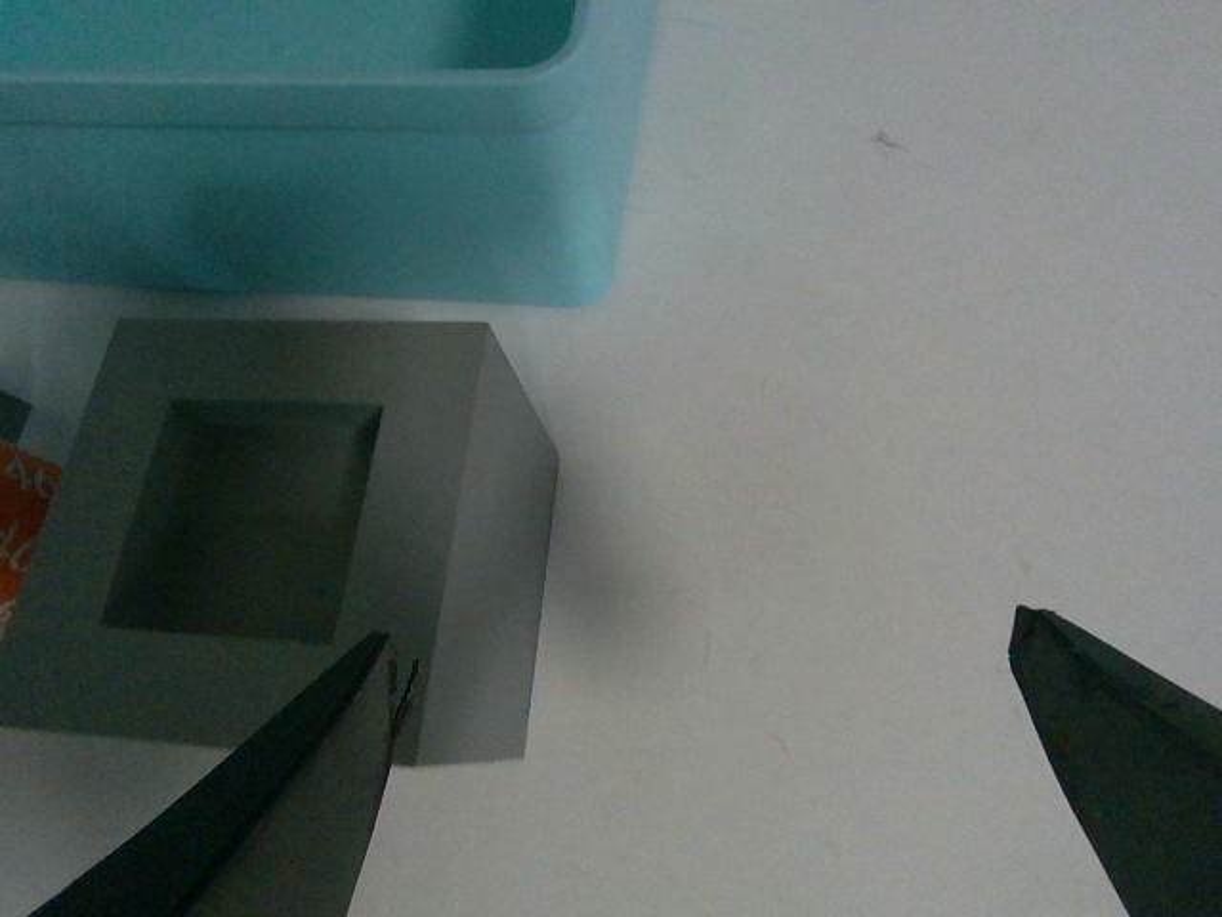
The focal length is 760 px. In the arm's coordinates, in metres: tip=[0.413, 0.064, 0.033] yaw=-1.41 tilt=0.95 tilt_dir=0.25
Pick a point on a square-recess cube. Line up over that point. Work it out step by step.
Square-recess cube: at (289, 537)
Going straight down, the gripper lands at: (691, 725)
Offset right in the picture ≈ -0.085 m
Offset up in the picture ≈ 0.032 m
Picture right, in the arm's axes = (cos(yaw), sin(yaw)) = (cos(-1.41), sin(-1.41)) = (0.160, -0.987)
Picture up, in the arm's axes = (-sin(yaw), cos(yaw)) = (0.987, 0.160)
Move = offset right · picture right + offset up · picture up = -0.085 · (0.160, -0.987) + 0.032 · (0.987, 0.160) = (0.018, 0.089) m
New position = tip + move = (0.413, 0.064) + (0.018, 0.089) = (0.431, 0.153) m
Length of the move = √(0.018² + 0.089²) = 0.091 m
Already lined up (within 0.02 m)? 0.091 ≥ 0.02, so no
